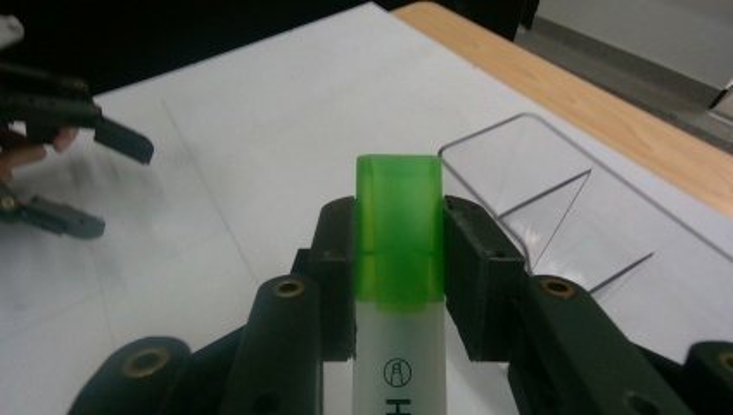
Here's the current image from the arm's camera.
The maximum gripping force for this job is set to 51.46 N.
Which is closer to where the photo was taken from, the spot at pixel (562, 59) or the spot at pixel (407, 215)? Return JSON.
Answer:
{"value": "spot at pixel (407, 215)"}
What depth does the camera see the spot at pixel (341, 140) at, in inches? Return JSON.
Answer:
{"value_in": 13}
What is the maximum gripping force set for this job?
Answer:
The maximum gripping force is set to 51.46 N.
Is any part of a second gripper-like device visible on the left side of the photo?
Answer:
Yes, dark jaw-like parts are visible on the left side.
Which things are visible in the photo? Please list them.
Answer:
Green-and-white marker, black gripper jaws, white surface, clear item with dark edges, wooden edge
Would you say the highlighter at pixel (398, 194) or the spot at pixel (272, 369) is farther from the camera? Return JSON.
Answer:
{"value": "highlighter at pixel (398, 194)"}
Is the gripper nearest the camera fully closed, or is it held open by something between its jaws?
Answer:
Partly open, closed around an object
